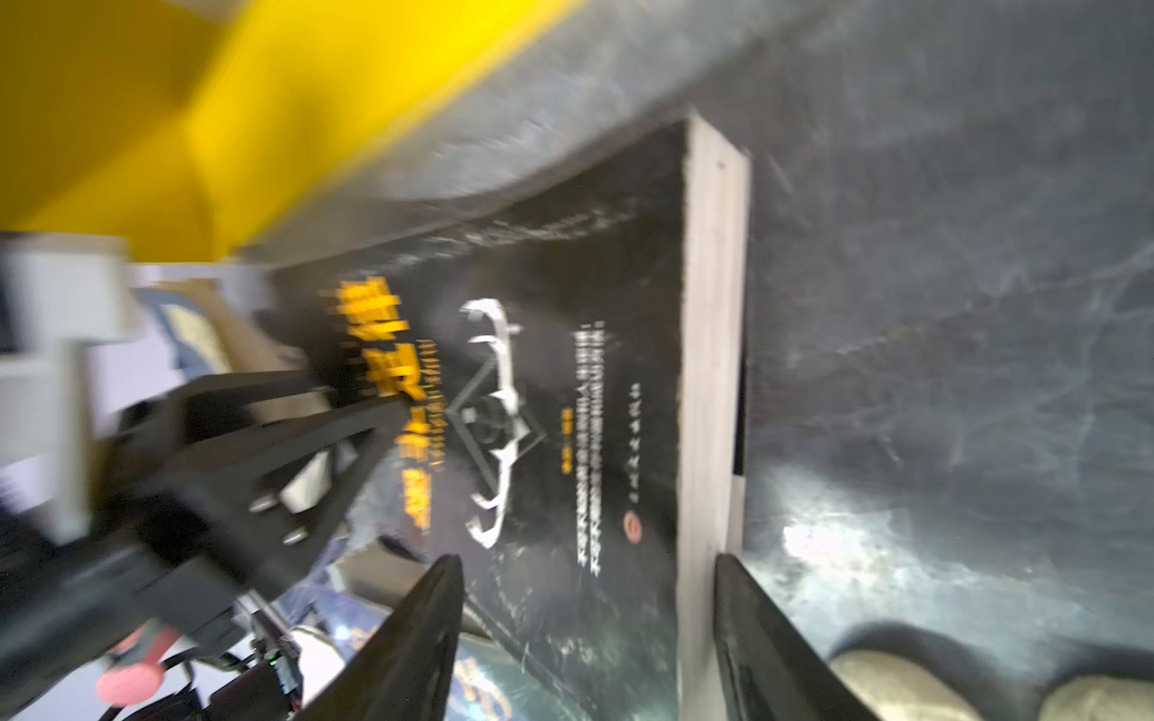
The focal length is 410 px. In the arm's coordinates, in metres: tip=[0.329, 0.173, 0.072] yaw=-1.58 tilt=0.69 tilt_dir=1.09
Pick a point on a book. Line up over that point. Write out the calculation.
Book: pixel (550, 319)
Spot straight below the gripper: (612, 545)
Error right in the image ≈ -0.025 m
Error up in the image ≈ 0.054 m
Image right, in the arm's axes = (cos(yaw), sin(yaw)) = (cos(-1.58), sin(-1.58)) = (-0.009, -1.000)
Image up, in the arm's axes = (-sin(yaw), cos(yaw)) = (1.000, -0.009)
Move = error right · image right + error up · image up = -0.025 · (-0.009, -1.000) + 0.054 · (1.000, -0.009) = (0.054, 0.025) m
Goal = tip + move = (0.329, 0.173) + (0.054, 0.025) = (0.383, 0.198) m
Distance to move = √(0.054² + 0.025²) = 0.060 m
Lined up before the move (within 0.02 m)? 0.060 ≥ 0.02, so no
